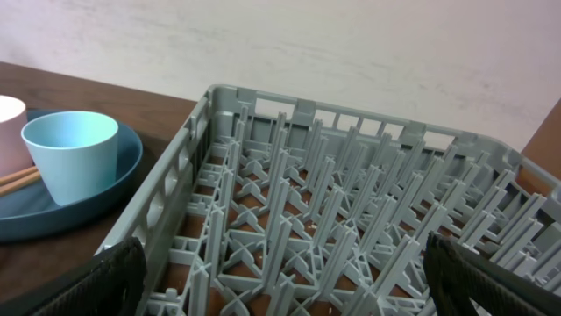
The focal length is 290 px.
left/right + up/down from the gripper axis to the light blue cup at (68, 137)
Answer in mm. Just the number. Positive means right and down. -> (-218, 32)
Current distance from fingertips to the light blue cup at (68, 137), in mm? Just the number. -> 298
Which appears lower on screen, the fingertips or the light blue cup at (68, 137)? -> the fingertips
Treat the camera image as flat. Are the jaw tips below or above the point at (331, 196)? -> below
